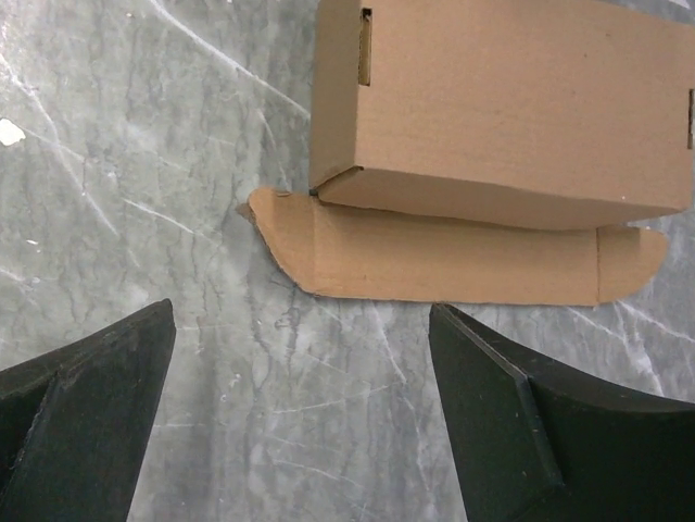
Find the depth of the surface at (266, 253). About 216 mm from the camera.
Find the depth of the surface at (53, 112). About 182 mm from the camera.
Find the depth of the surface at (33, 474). About 72 mm from the camera.
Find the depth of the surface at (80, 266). About 187 mm from the camera.
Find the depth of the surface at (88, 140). About 187 mm from the camera.
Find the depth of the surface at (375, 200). About 211 mm from the camera.
